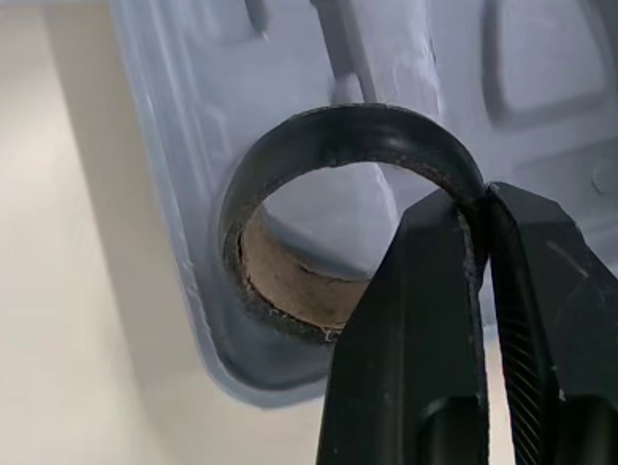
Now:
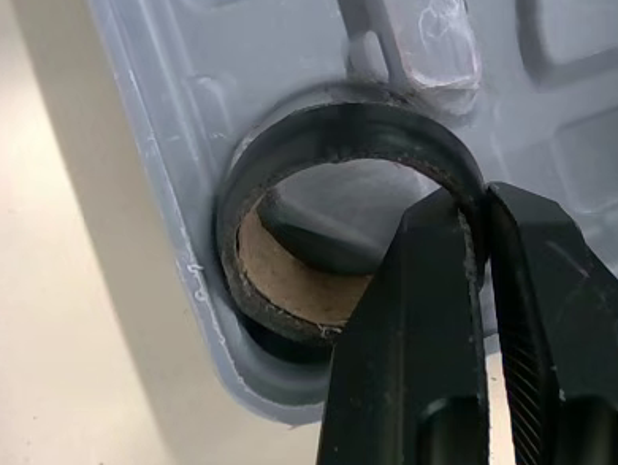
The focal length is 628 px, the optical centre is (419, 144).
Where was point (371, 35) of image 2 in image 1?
[353, 77]
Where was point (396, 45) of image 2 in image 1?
[373, 85]
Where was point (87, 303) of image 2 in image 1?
[91, 299]
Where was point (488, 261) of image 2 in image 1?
on the gripper
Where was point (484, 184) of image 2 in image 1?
on the gripper
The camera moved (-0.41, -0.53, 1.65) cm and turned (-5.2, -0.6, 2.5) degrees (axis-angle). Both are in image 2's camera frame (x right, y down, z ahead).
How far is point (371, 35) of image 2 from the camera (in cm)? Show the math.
Match in image 1: (353, 77)
Lens distortion: small
Without the rotation = (353, 77) rotated by (5.2, 0.6, -2.5) degrees = (355, 22)
Shift in x = 355 - 371 = -16 px
Pixels from centre = 355 - 419 = -64 px
Depth = (focal length * move right - pixels from centre * move ahead) / shift = (628 * (-0.41) - (-64) * 1.65) / (-16) = (-257.48 - (-105.6)) / (-16) = -151.88 / (-16) = 9.5 cm
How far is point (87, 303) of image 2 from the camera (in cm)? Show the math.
Match in image 1: (91, 299)
Lens distortion: small
Without the rotation = (91, 299) rotated by (5.2, 0.6, -2.5) degrees = (111, 253)
Shift in y = 253 - 303 = -50 px
Pixels from centre = 253 - 144 = 109 px
Depth = (focal length * move down - pixels from centre * move ahead) / shift = (628 * (-0.53) - 109 * 1.65) / (-50) = (-332.84 - 179.85) / (-50) = -512.69 / (-50) = 10.3 cm
